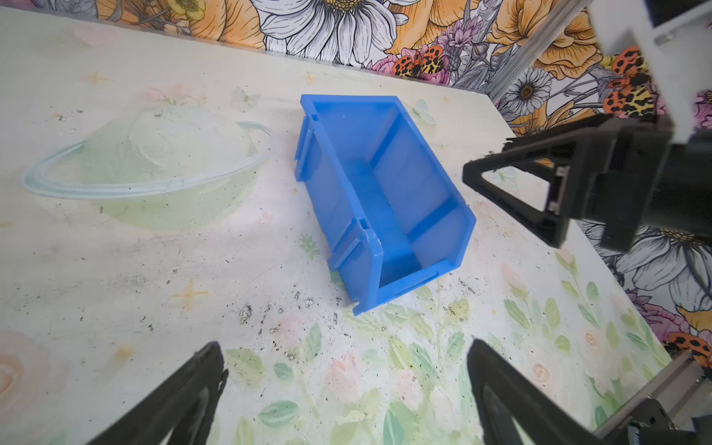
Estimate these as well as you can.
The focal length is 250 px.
### Tell me the distance from the viewpoint to pixel (342,53). [centimetres] A rough figure will do.
59

### How far is it from pixel (552,88) over to pixel (344,426) in centimetres? A rough figure will do.
88

### Please estimate how far pixel (641,221) lies from pixel (342,53). [centimetres] A rough figure will do.
60

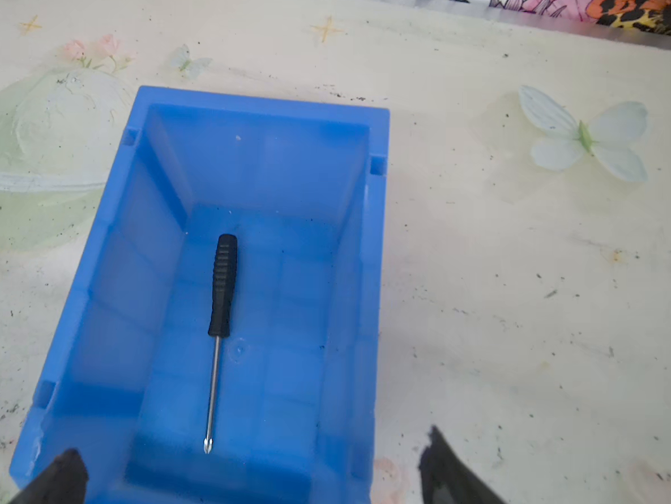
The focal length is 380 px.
### Tell me the distance from the viewpoint to pixel (44,114). [centimetres] A rough figure will do.
33

### How far is it from pixel (664,232) over to pixel (625,11) in centimetres? A rough figure will do.
23

### Please estimate how far pixel (44,114) lies from pixel (56,271). [centimetres] A rough figure will do.
16

